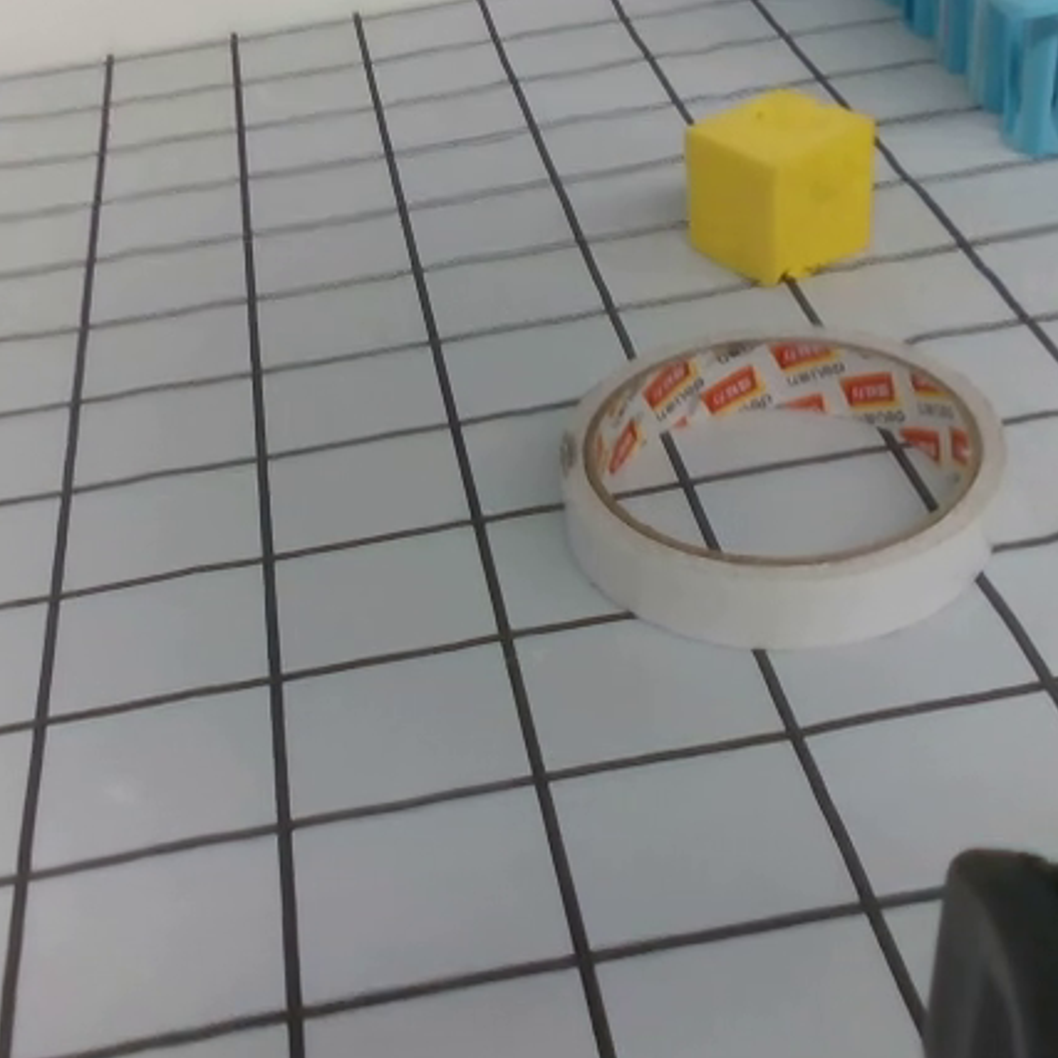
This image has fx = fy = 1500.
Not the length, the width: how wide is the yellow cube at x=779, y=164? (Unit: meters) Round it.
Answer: It's about 0.05 meters across.
